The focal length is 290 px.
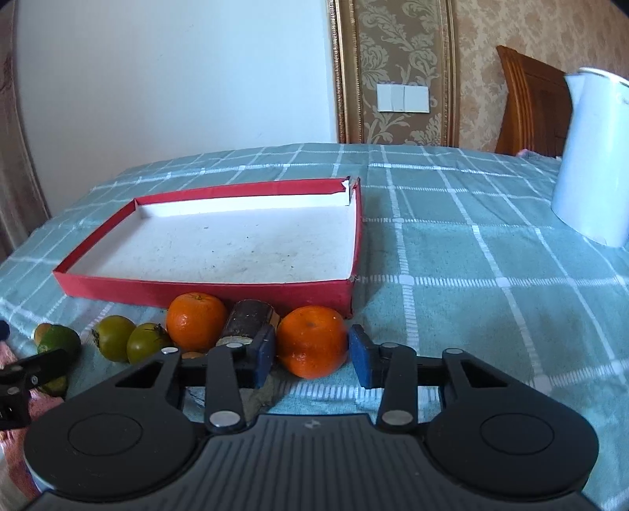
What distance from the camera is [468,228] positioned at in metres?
0.293

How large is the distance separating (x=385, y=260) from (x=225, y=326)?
0.151m

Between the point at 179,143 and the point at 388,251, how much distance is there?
86.0cm

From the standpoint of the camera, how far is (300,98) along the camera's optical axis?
2.660 ft

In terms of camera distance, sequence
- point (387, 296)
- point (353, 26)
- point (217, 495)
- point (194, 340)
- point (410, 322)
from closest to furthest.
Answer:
1. point (217, 495)
2. point (194, 340)
3. point (410, 322)
4. point (387, 296)
5. point (353, 26)

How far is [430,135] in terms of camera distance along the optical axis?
2.739 ft

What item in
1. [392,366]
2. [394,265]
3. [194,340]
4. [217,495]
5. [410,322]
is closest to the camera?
[217,495]

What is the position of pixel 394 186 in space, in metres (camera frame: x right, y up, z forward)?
(0.119, 0.110, 0.401)

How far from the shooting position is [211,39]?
2.192 feet

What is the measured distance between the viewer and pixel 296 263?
26.3cm

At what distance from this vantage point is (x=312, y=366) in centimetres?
14.2

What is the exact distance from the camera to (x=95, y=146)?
2.595ft

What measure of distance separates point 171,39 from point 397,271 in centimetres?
96.2

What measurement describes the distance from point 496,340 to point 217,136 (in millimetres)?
928

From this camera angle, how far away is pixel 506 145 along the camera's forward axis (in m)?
0.830

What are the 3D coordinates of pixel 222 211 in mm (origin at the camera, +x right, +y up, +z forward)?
(-114, 66, 361)

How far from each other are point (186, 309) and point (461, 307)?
7.64 inches

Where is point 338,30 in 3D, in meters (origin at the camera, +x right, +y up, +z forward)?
(0.074, 0.644, 0.628)

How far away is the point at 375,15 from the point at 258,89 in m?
0.427

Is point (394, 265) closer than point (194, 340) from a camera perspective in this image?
No

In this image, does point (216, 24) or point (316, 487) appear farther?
point (216, 24)

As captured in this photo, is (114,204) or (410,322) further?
(114,204)

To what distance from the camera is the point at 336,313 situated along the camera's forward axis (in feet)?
0.486
